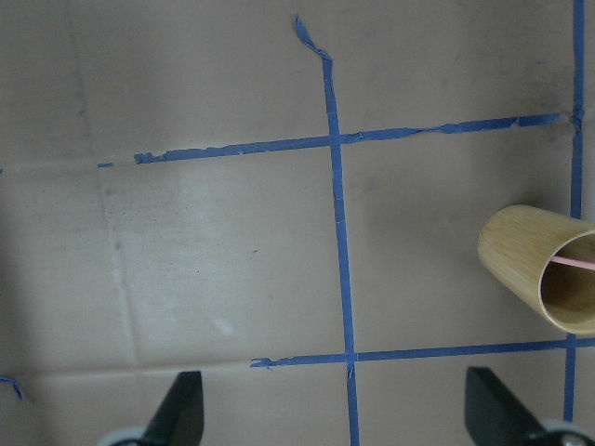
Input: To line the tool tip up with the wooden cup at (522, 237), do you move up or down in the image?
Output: up
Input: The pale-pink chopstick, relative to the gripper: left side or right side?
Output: right
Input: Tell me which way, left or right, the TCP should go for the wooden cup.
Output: right
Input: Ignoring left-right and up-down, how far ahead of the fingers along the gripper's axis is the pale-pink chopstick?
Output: 19.6 cm
